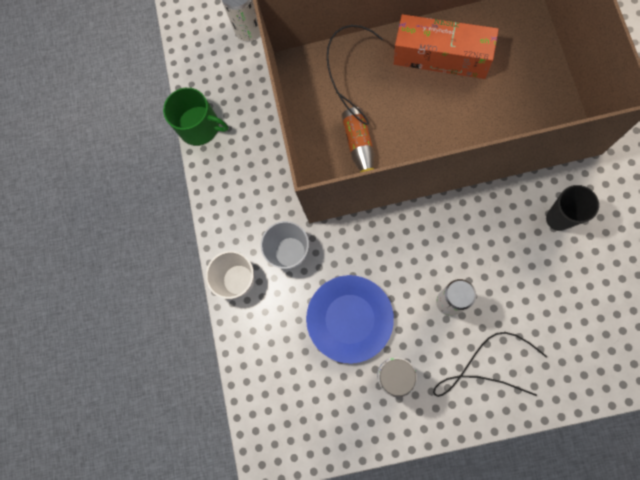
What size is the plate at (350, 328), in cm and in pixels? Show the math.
True size: about 16.5 cm
Opposite edges: (350, 275), (350, 362)
Size in pixels = 362 - 275 = 87 px
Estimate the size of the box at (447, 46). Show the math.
True size: about 19.0 cm
Opposite edges: (397, 39), (493, 54)
Size in pixels = sqrt((493 - 397)^2 + (54 - 39)^2) = 97 px
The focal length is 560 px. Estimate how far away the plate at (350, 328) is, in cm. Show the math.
Distance from the camera = focal length * true size / size in pixels = 560 * 16.5 / 87 = 106.2 cm
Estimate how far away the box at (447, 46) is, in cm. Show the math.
Distance from the camera = focal length * true size / size in pixels = 560 * 19.0 / 97 = 109.7 cm
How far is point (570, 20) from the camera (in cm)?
109.7
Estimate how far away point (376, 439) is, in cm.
103.0
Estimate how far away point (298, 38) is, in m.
1.185
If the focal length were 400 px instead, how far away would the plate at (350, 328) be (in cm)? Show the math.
Distance from the camera = focal length * true size / size in pixels = 400 * 16.5 / 87 = 75.9 cm
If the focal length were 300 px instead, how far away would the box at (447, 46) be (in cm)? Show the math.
Distance from the camera = focal length * true size / size in pixels = 300 * 19.0 / 97 = 58.8 cm
